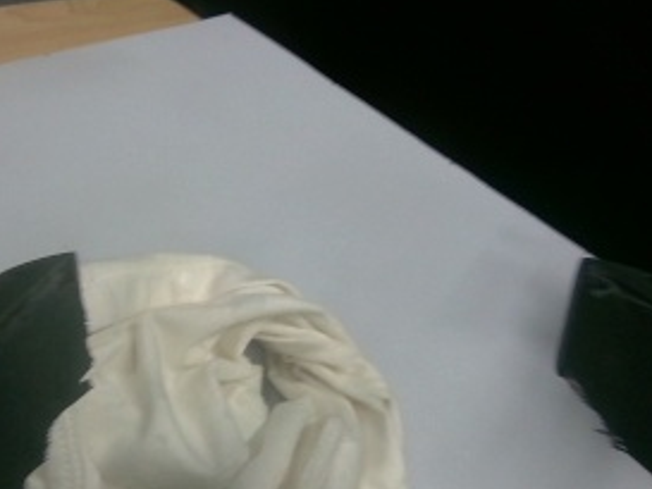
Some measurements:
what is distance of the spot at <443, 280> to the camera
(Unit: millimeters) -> 337 mm
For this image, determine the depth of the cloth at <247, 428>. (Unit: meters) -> 0.180 m
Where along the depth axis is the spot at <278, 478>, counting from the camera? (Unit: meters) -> 0.162 m
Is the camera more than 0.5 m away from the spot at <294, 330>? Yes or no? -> no
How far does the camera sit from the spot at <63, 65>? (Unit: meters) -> 0.340 m
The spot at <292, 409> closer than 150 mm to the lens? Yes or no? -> no
